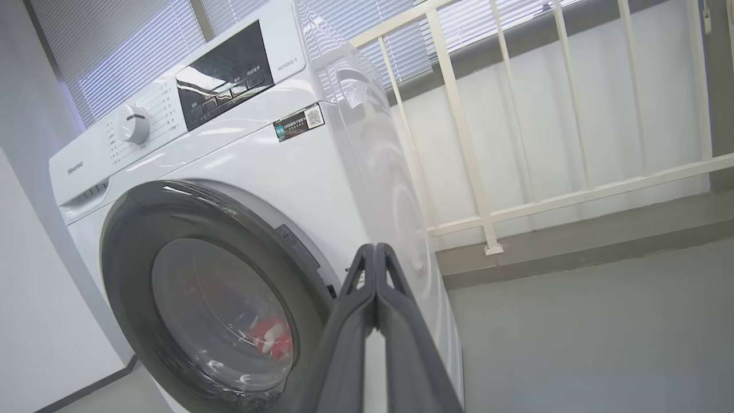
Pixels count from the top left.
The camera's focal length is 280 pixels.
distance the washing machine @ <274, 189> to the dial @ <133, 124> (m): 0.210
the dial @ <133, 124> real width (m): 0.045
